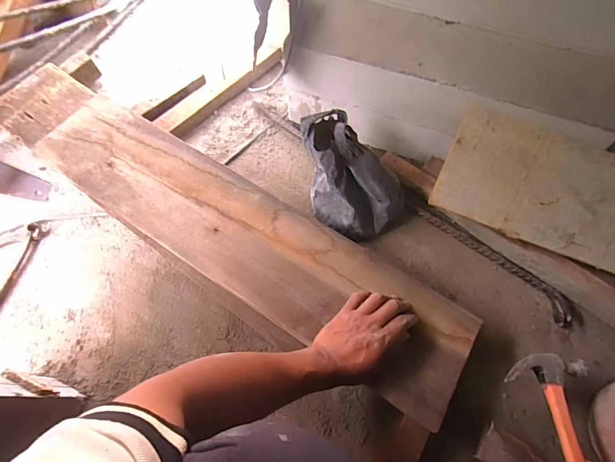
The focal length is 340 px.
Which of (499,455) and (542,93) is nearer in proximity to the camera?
(499,455)

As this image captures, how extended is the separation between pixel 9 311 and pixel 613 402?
3.272ft

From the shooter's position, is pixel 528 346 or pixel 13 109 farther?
pixel 13 109

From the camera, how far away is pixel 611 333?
0.597 meters

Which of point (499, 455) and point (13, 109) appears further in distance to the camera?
point (13, 109)

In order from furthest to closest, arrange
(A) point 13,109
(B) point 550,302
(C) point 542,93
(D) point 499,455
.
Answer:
(A) point 13,109 > (B) point 550,302 > (C) point 542,93 > (D) point 499,455

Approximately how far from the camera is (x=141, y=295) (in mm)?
631

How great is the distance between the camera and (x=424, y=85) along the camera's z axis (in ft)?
1.986

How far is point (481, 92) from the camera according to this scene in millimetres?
577

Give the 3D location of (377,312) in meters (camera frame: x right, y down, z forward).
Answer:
(0.100, 0.116, 0.490)

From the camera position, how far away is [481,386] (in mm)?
557

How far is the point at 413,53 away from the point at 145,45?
85.1 cm

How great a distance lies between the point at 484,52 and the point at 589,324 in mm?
504

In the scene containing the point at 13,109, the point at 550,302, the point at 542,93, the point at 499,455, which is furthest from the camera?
the point at 13,109

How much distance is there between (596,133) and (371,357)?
522 millimetres

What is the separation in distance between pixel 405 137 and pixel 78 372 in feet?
2.441

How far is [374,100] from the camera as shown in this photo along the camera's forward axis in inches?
26.63

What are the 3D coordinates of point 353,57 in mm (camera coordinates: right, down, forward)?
(81, -307, 608)

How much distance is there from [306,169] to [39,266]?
1.829 feet

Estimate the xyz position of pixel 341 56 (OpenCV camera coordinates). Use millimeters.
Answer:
(61, -313, 614)

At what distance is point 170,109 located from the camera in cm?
78.8

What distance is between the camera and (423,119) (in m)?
0.652

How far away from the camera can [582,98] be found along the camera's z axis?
0.539 meters
